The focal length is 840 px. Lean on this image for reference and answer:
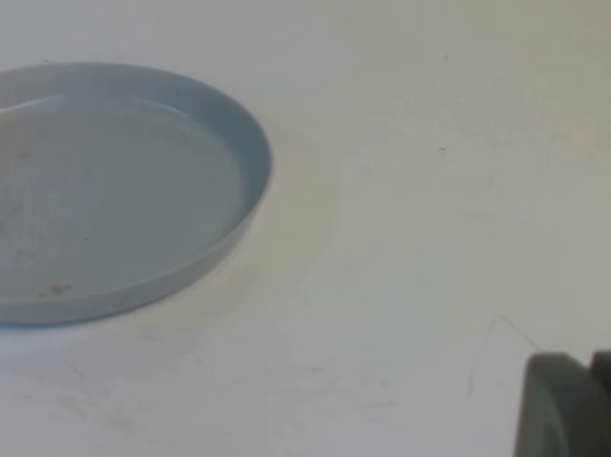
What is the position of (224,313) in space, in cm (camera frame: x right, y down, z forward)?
(-3.3, 3.4, 33.6)

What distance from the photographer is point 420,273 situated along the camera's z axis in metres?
0.367

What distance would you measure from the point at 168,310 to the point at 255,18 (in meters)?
0.265

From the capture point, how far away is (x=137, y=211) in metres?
0.377

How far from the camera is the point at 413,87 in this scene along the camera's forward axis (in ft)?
1.607

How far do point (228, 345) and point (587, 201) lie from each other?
20.1cm

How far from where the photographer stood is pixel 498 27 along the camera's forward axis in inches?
22.11

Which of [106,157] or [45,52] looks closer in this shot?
[106,157]

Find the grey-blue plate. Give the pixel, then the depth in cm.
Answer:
[48, 187], 38.4 cm

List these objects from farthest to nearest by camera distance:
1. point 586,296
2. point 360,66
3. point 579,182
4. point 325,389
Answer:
1. point 360,66
2. point 579,182
3. point 586,296
4. point 325,389

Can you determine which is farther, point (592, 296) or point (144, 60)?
point (144, 60)

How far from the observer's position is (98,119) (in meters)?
0.429

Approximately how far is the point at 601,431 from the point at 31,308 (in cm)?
25.5

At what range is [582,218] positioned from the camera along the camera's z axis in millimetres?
407

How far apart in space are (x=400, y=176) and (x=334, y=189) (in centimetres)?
3.6

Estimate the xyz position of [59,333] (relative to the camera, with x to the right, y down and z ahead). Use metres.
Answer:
(-0.095, 0.041, 0.320)

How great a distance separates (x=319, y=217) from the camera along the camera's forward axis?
1.277 ft

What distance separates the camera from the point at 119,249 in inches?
14.02
